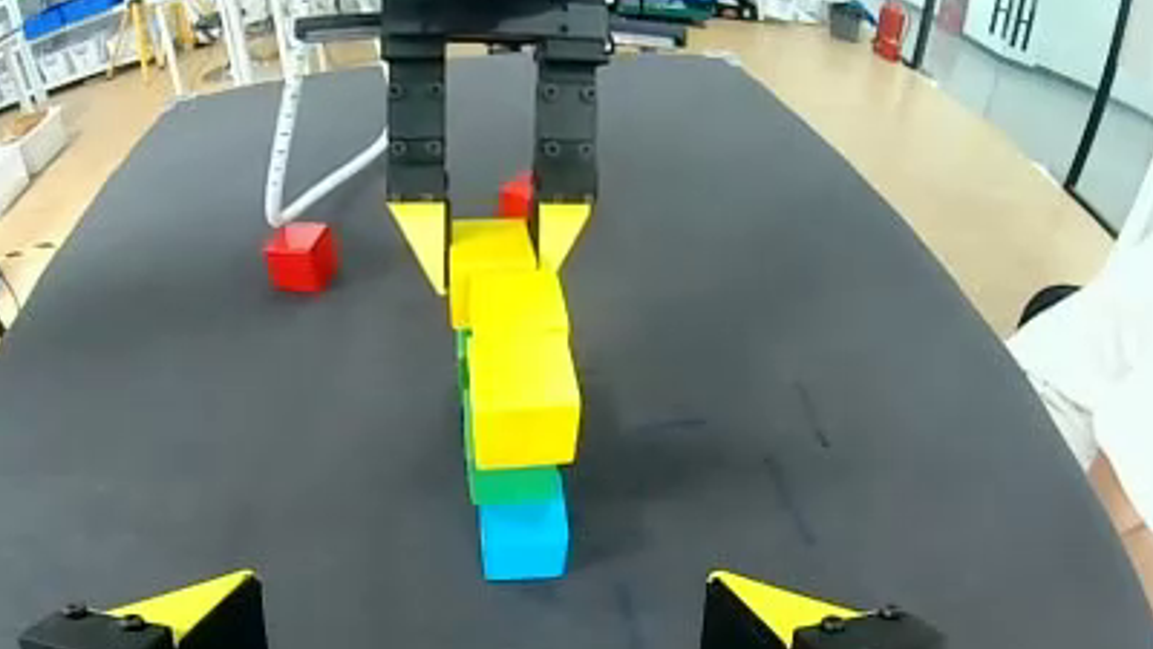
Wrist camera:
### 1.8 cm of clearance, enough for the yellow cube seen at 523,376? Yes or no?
No.

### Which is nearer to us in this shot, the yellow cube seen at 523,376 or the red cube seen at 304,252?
The yellow cube.

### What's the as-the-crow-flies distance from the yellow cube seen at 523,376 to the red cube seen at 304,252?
202 mm.

